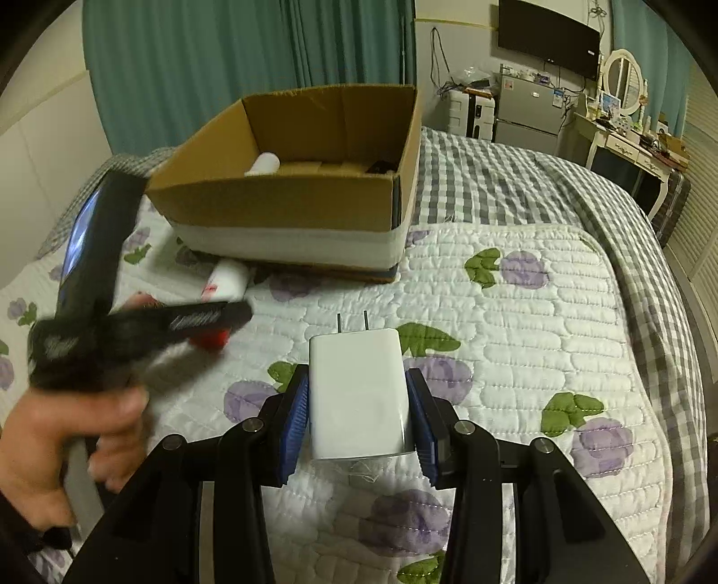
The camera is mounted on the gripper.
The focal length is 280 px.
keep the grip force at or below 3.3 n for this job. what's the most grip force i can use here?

you can use up to 3.3 n of grip force.

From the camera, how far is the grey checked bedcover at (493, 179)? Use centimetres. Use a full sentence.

Along the camera's viewing axis, the grey checked bedcover at (493, 179) is 29.2cm out.

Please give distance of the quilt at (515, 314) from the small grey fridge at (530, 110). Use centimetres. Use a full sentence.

In the real scene, the quilt at (515, 314) and the small grey fridge at (530, 110) are separated by 166.3cm, point to point.

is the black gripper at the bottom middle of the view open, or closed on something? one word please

closed

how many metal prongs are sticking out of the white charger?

there are two prongs on the charger.

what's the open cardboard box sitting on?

the cardboard box is on the white quilt with purple flowers.

